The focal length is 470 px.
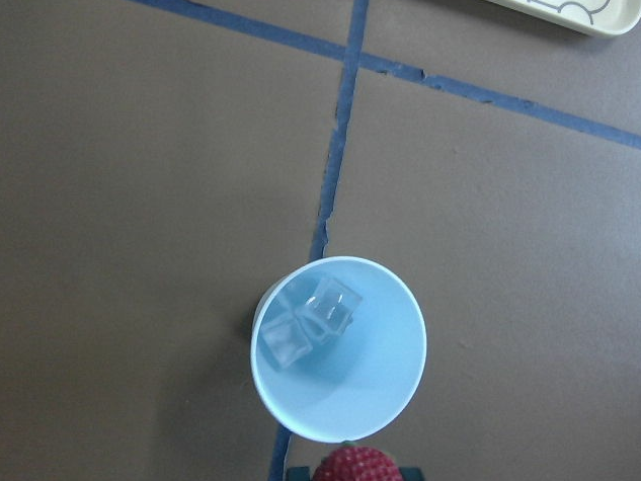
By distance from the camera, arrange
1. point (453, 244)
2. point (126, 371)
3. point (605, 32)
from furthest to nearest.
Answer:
point (605, 32) → point (453, 244) → point (126, 371)

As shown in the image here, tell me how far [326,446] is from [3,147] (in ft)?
0.793

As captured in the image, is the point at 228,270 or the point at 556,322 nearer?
the point at 228,270

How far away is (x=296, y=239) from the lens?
279 mm

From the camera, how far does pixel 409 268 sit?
0.297 metres

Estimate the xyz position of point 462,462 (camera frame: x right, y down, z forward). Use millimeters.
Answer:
(91, 143, 301)

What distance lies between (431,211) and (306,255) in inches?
3.44

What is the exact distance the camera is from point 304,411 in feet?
0.723

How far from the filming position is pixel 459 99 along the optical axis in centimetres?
31.0

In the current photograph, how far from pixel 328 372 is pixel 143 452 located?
10.9cm

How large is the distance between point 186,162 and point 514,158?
8.44 inches

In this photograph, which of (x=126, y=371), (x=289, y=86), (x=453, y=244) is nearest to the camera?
(x=126, y=371)

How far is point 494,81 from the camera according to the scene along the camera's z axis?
318mm

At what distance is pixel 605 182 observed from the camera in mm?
338

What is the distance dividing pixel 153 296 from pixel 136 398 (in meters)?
0.056

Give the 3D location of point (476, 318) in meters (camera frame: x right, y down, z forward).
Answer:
(0.102, 0.051, 0.308)

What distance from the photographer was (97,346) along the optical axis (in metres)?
0.250

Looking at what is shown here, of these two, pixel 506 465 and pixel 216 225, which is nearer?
pixel 216 225

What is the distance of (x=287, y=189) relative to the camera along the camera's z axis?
27.9 cm

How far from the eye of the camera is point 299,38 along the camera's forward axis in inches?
11.16

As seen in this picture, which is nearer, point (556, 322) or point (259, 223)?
point (259, 223)

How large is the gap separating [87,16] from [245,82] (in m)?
0.090

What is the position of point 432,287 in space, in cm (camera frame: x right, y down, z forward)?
(7.2, 3.0, 30.1)
